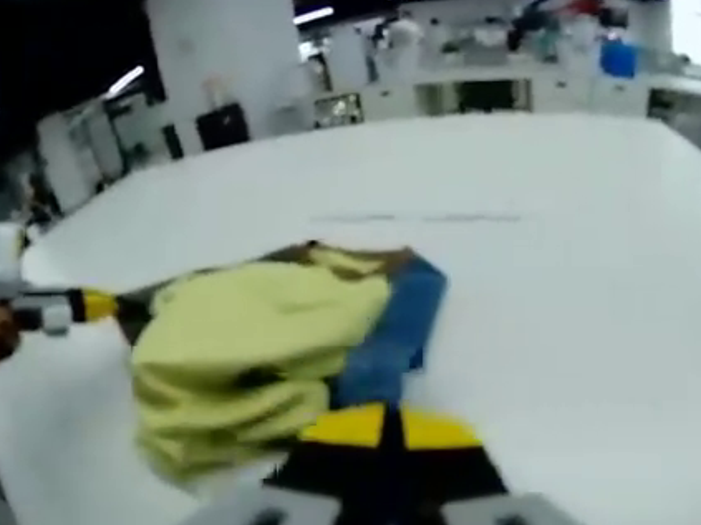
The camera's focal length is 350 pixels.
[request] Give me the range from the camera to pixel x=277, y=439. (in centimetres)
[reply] The depth is 22.1cm.
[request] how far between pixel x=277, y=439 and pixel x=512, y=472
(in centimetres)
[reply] Estimated: 15.7cm.
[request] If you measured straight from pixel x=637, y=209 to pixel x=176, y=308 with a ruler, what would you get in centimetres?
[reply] I get 53.0cm.
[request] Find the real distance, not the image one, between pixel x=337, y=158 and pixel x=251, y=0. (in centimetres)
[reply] About 271.7cm apart.
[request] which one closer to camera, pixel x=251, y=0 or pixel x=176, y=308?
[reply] Pixel x=176, y=308 is in front.
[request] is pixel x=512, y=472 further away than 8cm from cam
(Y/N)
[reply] Y.
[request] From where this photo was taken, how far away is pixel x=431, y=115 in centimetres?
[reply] Estimated at 243.5cm.
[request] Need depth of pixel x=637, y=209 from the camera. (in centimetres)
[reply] That's 33.5cm.
